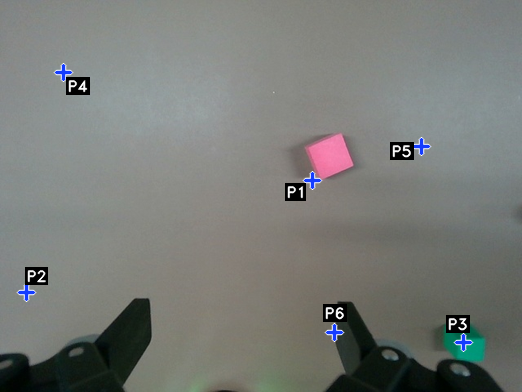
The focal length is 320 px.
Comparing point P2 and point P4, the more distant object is point P2.
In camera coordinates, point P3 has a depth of 59.7 cm.
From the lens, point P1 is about 59.8 cm away.
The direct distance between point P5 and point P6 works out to 41.1 cm.
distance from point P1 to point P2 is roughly 64.2 cm
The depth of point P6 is 65.6 cm.
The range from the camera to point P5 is 57.8 cm.
